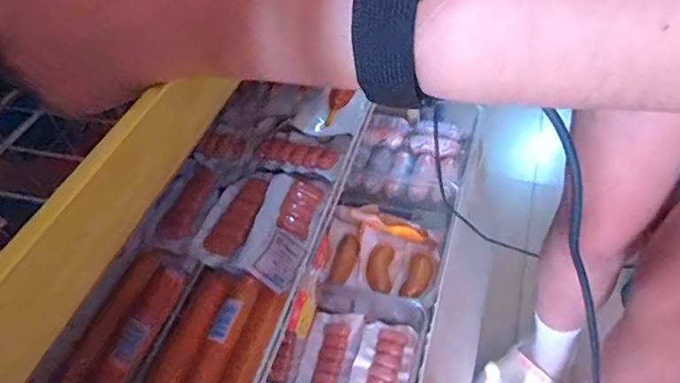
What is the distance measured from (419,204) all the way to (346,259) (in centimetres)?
16.1

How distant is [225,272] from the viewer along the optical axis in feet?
1.542

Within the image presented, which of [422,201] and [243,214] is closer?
[243,214]

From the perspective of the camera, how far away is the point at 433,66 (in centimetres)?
17.8

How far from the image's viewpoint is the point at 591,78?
0.159 m

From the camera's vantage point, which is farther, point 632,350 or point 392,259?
point 392,259

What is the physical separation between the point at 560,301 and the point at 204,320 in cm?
53.4

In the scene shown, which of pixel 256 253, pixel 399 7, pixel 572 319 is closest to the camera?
pixel 399 7

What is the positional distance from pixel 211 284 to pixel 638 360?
46.6 cm

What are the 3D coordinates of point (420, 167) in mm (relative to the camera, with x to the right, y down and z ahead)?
(131, -40, 834)

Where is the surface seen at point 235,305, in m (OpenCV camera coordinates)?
(-0.091, 0.099, 0.443)

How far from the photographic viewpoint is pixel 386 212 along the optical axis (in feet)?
2.587

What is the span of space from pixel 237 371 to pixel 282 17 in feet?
0.987

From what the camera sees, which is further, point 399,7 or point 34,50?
point 34,50

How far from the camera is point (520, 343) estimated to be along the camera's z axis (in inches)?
38.33

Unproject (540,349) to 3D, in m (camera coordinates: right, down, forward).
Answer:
(0.351, 0.277, 0.891)

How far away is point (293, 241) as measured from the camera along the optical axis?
0.464 metres

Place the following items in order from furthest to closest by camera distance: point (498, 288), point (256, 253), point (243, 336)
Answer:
point (498, 288), point (256, 253), point (243, 336)

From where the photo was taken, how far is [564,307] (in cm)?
74.0

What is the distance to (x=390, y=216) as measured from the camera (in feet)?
2.572

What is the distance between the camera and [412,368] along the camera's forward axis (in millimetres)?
589

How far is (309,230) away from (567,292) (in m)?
0.420

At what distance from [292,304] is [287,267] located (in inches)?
1.48
